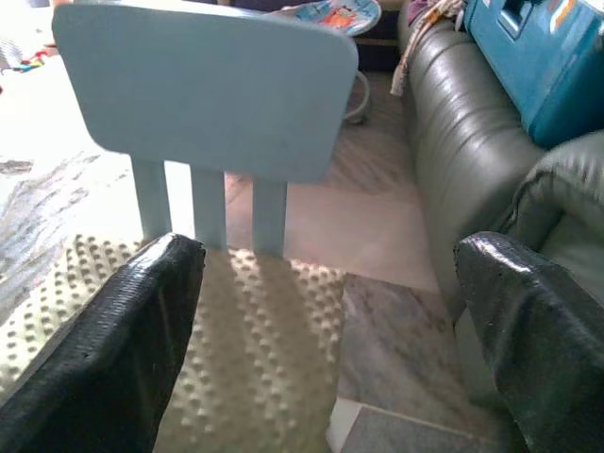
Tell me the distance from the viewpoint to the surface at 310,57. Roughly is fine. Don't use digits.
four hundred twenty-three millimetres
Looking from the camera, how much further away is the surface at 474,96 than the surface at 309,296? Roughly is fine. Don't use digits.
two hundred thirty-two millimetres
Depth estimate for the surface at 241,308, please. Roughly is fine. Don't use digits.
five hundred five millimetres
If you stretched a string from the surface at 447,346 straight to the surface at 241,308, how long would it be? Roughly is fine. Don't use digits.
five hundred sixty-two millimetres
